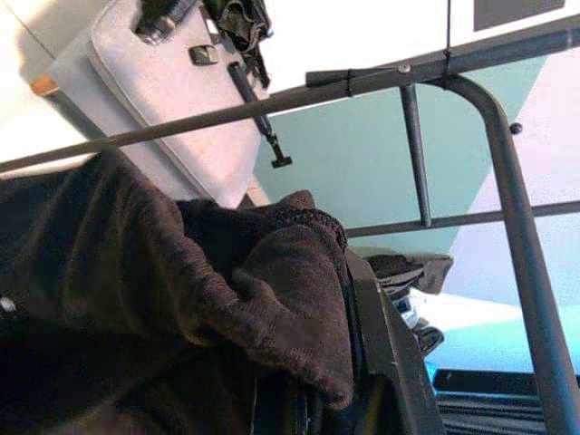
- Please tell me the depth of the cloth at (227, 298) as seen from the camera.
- Along the camera's viewing axis, the cloth at (227, 298) is 2.8 inches out.
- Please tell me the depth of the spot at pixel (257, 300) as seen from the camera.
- Along the camera's viewing axis, the spot at pixel (257, 300) is 2.8 inches out.
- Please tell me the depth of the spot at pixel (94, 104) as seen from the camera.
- Along the camera's viewing axis, the spot at pixel (94, 104) is 28.6 inches out.
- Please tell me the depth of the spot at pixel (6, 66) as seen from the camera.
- Along the camera's viewing axis, the spot at pixel (6, 66) is 31.0 inches out.
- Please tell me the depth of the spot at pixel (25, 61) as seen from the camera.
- Along the camera's viewing axis, the spot at pixel (25, 61) is 32.5 inches out.
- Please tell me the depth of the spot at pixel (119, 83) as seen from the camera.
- Along the camera's viewing axis, the spot at pixel (119, 83) is 26.7 inches out.
